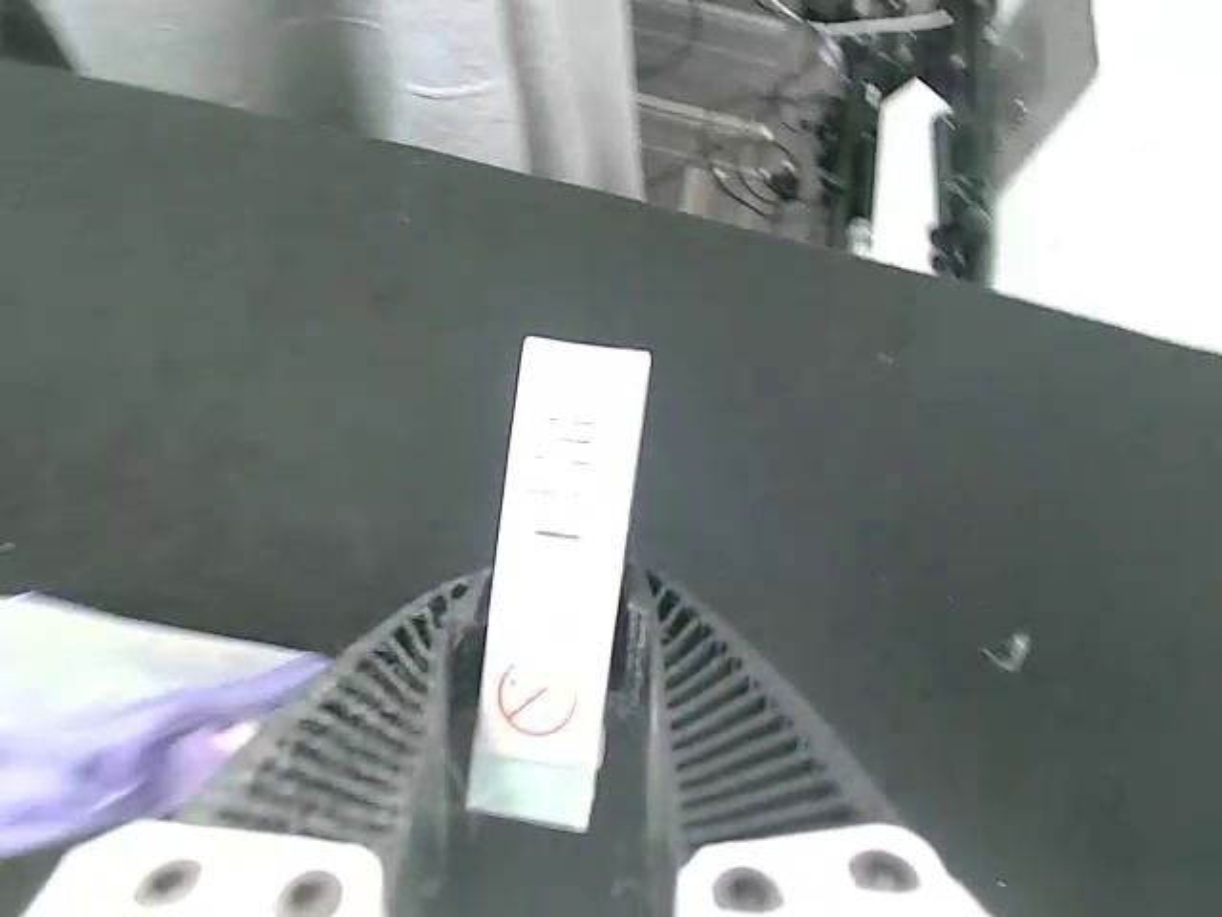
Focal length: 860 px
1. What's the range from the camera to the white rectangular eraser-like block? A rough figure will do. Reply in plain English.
From the viewpoint of this photo, the white rectangular eraser-like block is 5 in away.
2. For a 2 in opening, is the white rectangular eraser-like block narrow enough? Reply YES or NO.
YES
